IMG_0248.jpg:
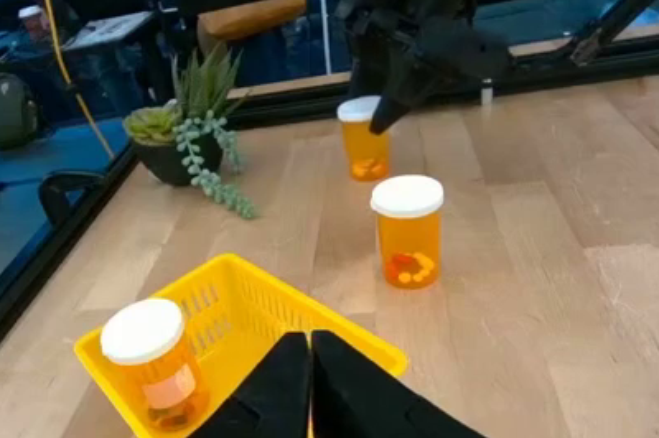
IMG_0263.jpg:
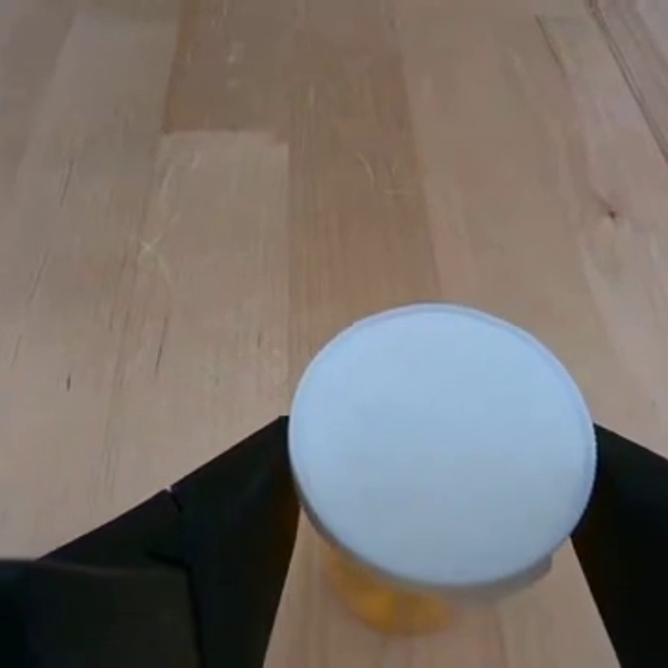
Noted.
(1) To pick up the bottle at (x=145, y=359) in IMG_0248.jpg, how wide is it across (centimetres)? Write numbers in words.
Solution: four centimetres
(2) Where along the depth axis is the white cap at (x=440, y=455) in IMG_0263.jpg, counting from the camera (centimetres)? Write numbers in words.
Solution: eight centimetres
